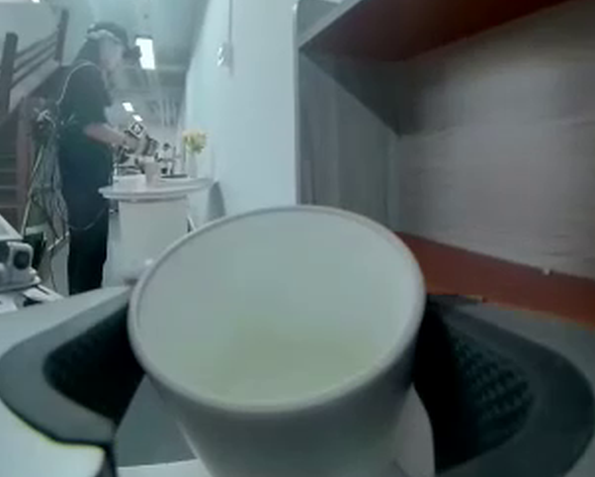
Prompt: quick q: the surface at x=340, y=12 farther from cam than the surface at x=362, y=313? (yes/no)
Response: Yes.

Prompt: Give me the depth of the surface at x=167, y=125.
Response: 160.5 in.

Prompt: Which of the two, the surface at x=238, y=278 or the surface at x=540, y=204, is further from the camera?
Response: The surface at x=540, y=204.

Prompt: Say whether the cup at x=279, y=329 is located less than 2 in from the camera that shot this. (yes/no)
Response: No.

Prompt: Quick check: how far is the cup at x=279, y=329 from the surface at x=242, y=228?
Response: 1.5 in.

